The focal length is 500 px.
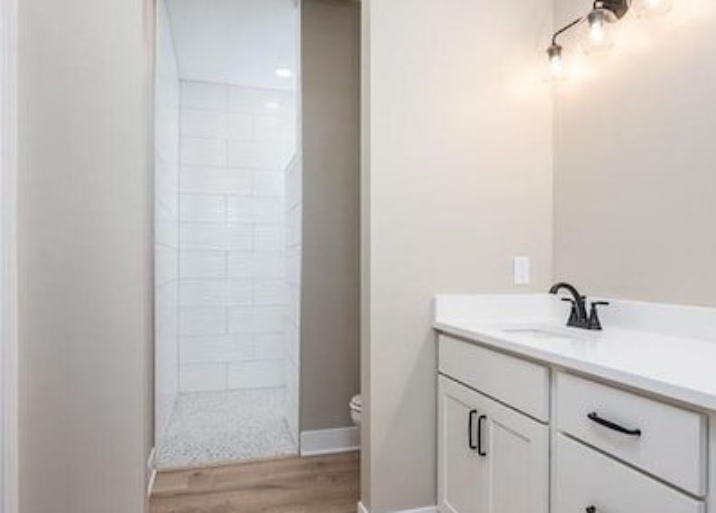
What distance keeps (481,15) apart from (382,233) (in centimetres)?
102

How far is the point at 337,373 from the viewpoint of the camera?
3043mm

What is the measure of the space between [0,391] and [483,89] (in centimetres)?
201

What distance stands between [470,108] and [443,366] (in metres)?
1.06

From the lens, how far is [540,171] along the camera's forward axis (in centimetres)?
214

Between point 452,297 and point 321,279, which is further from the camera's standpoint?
point 321,279

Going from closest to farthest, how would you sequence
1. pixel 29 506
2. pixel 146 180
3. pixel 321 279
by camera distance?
pixel 29 506
pixel 146 180
pixel 321 279

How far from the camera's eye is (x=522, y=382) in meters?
1.41

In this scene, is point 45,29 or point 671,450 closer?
point 671,450

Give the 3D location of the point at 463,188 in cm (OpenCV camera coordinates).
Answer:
(45, -28, 206)

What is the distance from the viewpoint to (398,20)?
201 centimetres

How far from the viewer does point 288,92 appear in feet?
15.5

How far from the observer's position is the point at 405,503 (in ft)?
6.50

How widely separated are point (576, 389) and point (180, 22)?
333 cm

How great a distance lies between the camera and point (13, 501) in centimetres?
169

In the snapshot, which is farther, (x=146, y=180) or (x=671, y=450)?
(x=146, y=180)

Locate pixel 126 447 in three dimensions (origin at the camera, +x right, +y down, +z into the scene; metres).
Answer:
(-0.78, 0.65, 1.78)

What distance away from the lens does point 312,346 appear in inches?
119

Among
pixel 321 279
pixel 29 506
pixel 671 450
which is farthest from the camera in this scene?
pixel 321 279

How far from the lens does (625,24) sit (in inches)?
69.3

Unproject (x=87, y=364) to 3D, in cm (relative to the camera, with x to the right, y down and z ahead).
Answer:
(-89, 36, 177)

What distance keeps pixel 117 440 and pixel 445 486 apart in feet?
3.90

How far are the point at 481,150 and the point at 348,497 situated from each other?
1.72 metres
